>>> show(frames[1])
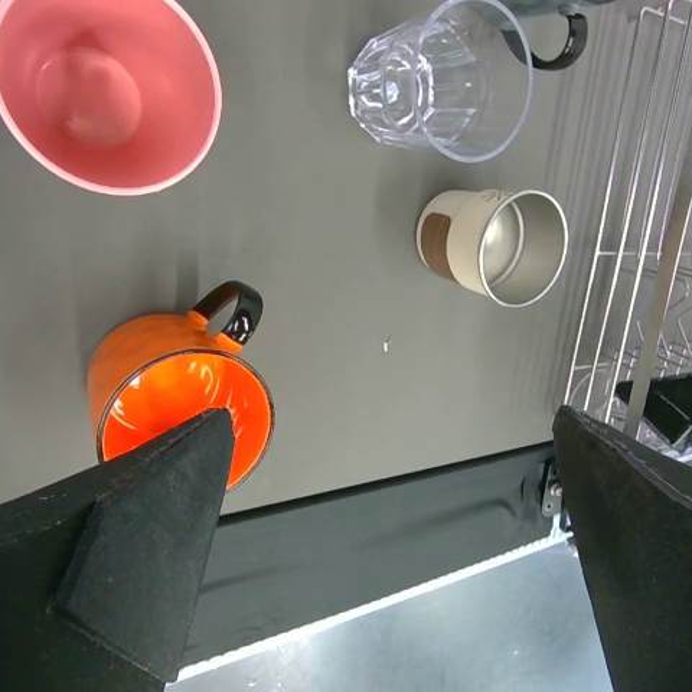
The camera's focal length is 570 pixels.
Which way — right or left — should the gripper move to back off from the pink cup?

right

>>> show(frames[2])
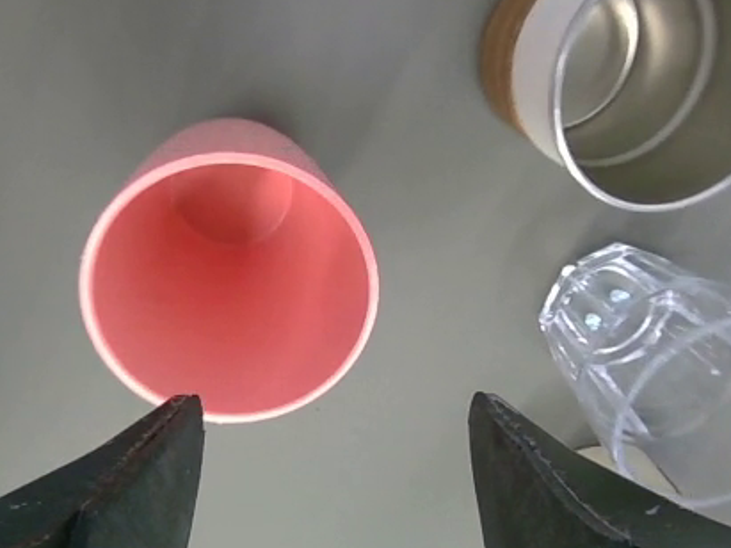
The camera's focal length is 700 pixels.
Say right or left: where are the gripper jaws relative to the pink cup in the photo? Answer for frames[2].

right

